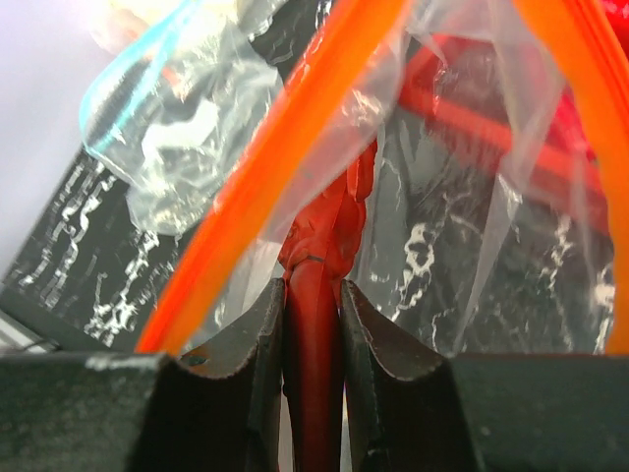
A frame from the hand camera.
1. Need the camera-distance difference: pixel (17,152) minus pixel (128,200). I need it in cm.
About 12.2 cm
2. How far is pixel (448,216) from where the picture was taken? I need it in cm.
About 31.1 cm
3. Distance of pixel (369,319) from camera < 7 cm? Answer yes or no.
No
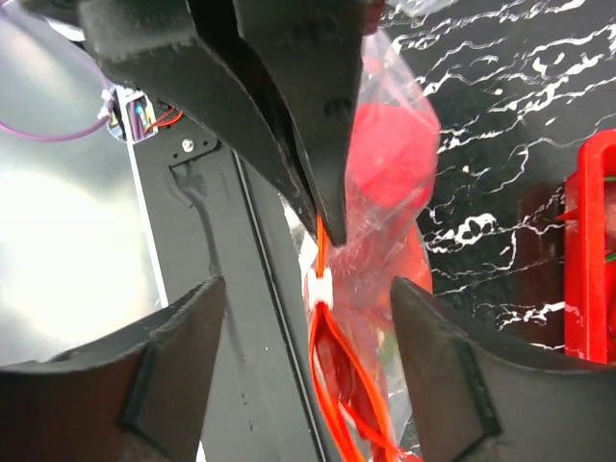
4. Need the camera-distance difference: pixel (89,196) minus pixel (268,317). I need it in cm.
About 6.8 cm
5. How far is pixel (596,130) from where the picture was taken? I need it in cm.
About 36.9 cm
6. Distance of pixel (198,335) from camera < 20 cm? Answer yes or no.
Yes
